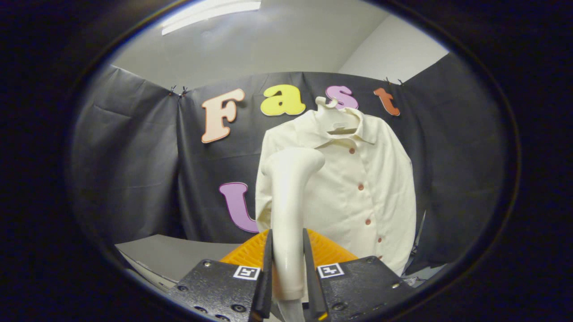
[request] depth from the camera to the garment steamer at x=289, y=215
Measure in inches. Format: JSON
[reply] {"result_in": 5}
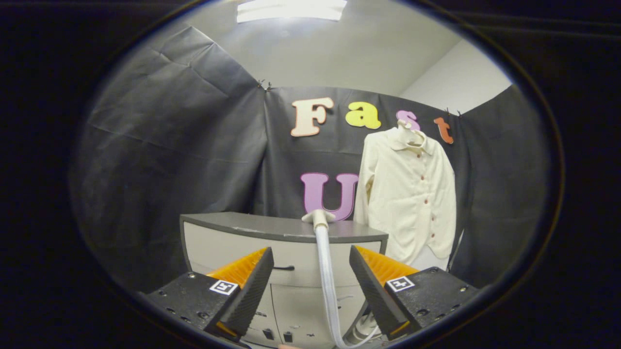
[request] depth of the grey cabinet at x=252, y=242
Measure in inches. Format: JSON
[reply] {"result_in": 12}
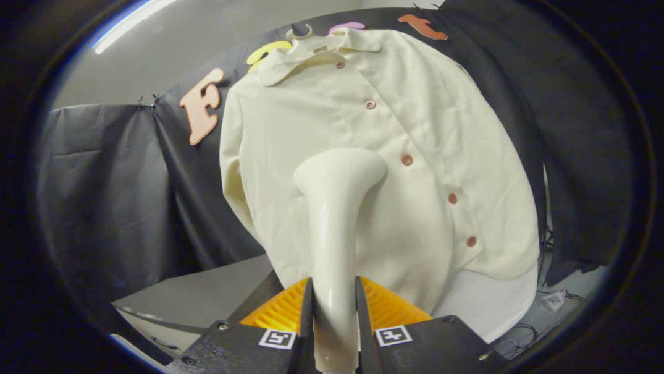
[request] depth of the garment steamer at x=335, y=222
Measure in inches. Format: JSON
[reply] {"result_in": 6}
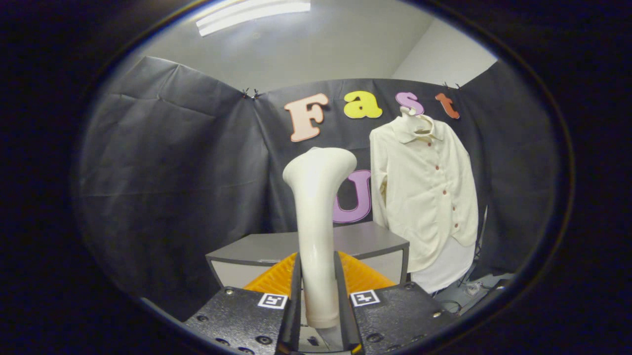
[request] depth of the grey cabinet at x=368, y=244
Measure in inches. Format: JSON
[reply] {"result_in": 14}
